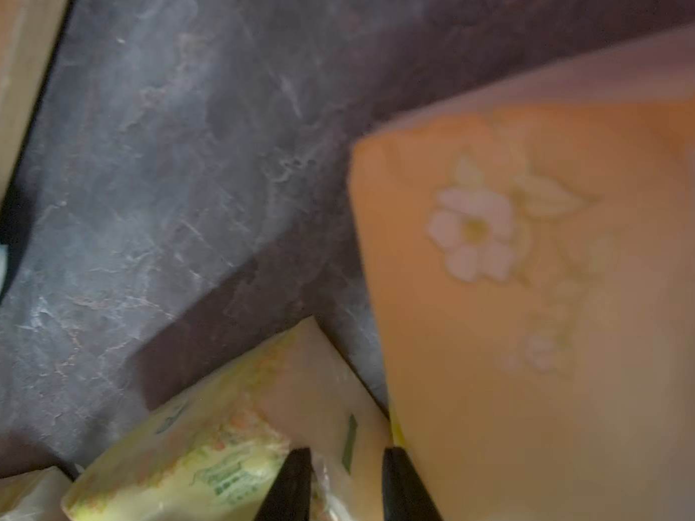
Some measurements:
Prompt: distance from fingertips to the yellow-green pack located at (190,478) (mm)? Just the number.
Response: 46

